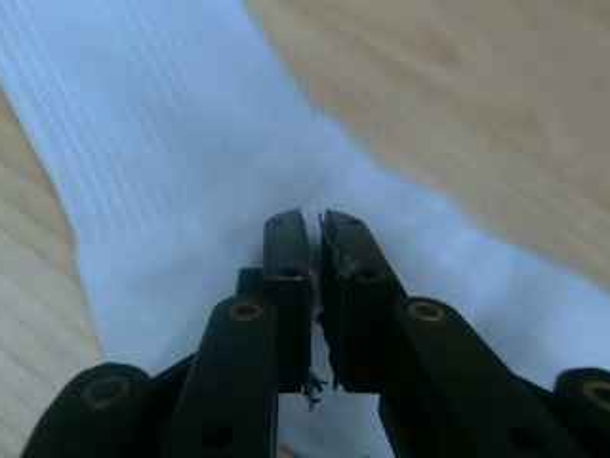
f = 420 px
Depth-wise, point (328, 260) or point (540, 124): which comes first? point (328, 260)
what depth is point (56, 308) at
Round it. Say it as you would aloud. ten centimetres
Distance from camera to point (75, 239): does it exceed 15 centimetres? no
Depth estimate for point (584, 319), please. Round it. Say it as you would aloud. fourteen centimetres
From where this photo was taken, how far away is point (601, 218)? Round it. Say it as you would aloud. fifteen centimetres
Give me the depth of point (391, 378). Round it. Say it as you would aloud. seven centimetres
